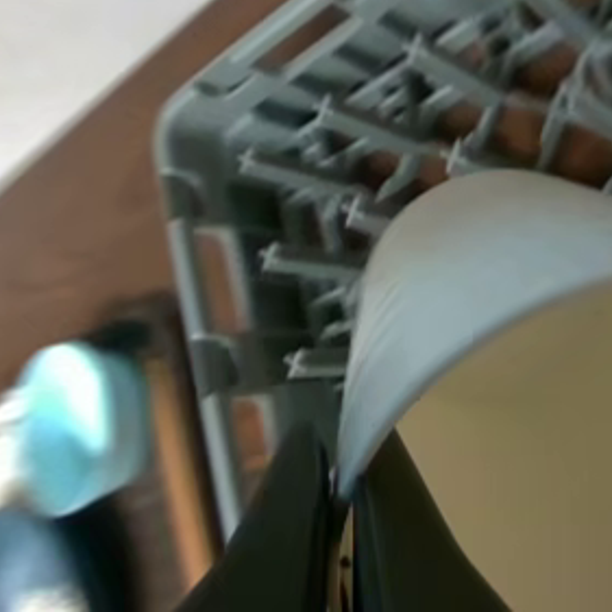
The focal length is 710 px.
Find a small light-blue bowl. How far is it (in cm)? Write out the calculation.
Position in the image: (83, 430)
Opposite edges: (84, 345), (84, 506)
Apparent size = 506 − 345 = 161 px
True size ≈ 11.2 cm
Distance from the camera = focal length × true size ÷ apparent size = 710 × 11.2 ÷ 161 = 49.4 cm
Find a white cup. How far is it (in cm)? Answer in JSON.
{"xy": [573, 419], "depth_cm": 14.7}
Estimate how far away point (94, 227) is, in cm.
60.6
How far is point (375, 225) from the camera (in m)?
0.395
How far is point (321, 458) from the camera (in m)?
0.085
